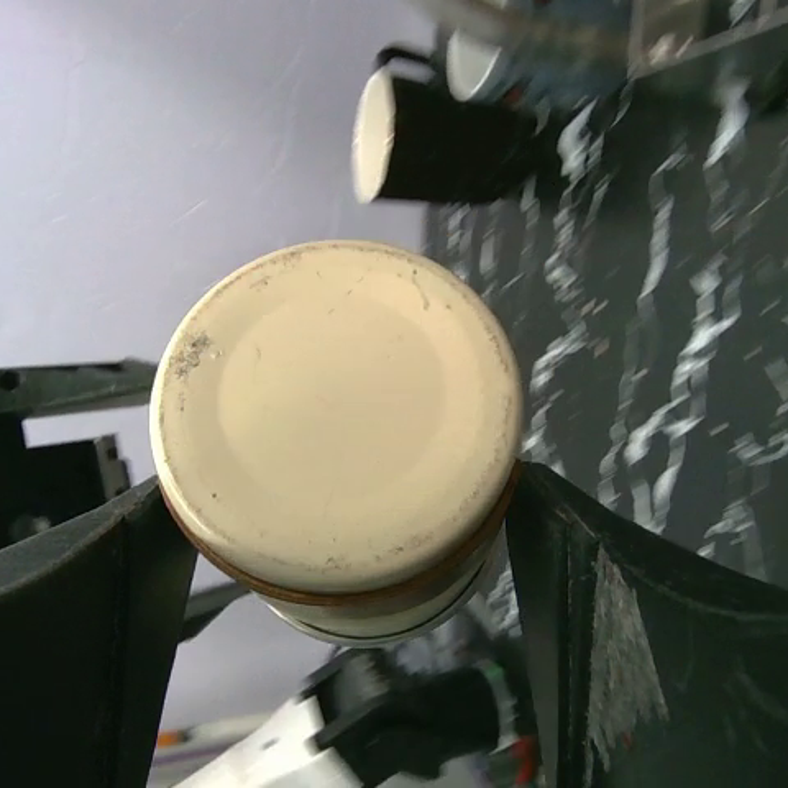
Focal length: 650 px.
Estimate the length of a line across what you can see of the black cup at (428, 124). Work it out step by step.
Actual span ≈ 12.5 cm
Edge pixels: (356, 123), (536, 127)
Apparent span = √((536 - 356)² + (127 - 123)²) = 180 px
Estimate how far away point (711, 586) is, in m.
0.074
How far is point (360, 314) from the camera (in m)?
0.113
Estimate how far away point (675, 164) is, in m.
0.325
